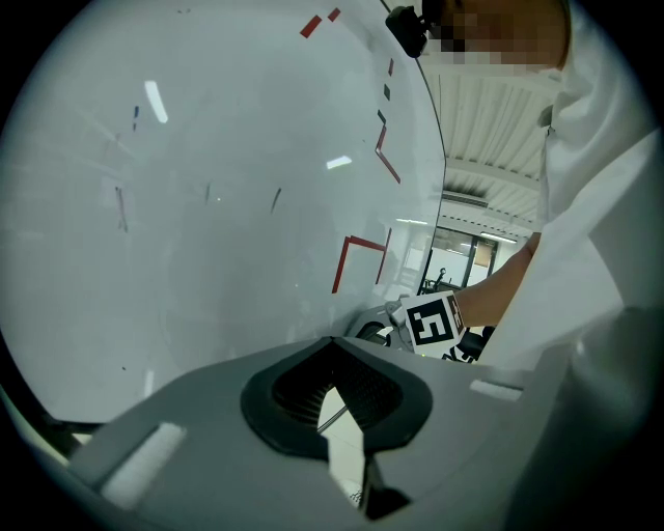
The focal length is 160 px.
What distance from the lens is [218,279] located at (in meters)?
0.10

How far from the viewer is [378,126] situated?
0.19 meters

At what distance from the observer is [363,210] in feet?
0.72

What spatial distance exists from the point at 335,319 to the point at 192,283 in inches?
7.94

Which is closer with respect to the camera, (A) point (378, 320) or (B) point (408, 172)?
(A) point (378, 320)

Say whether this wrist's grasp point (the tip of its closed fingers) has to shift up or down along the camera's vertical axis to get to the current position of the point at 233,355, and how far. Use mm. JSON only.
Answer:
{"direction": "down", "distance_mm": 36}

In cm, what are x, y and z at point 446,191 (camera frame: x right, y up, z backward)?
(234.7, 149.9, -264.4)

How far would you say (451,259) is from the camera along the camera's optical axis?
12.249 ft

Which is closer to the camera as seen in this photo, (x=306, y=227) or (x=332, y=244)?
(x=306, y=227)

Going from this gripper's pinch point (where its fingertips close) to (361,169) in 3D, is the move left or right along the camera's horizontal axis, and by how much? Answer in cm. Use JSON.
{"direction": "right", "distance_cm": 3.1}

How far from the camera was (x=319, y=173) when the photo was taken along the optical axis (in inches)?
5.74

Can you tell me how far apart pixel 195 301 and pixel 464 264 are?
16.822 feet

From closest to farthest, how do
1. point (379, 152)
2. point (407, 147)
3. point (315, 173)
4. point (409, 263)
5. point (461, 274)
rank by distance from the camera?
point (315, 173)
point (379, 152)
point (407, 147)
point (409, 263)
point (461, 274)

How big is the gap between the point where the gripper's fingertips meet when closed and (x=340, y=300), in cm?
12.9

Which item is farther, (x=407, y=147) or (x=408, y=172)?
(x=408, y=172)

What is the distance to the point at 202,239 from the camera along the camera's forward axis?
0.291ft

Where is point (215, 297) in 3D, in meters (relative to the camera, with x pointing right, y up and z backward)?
(-0.091, -0.026, -0.104)

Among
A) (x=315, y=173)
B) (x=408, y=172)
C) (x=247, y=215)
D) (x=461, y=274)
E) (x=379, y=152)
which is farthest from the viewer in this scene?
(x=461, y=274)

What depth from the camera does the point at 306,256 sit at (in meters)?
0.17

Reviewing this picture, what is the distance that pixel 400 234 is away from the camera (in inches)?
14.46

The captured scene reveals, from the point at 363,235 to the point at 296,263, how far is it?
0.13m

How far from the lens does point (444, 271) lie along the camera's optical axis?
353.9 centimetres

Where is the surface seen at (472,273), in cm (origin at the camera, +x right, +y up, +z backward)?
(397.3, -26.9, -358.1)

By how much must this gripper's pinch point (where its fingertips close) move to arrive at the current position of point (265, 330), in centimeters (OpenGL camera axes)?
(-7.8, -1.5, -3.7)

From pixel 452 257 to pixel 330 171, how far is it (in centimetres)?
489.3

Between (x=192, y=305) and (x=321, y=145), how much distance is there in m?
0.18

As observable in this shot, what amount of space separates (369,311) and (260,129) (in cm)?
28.4
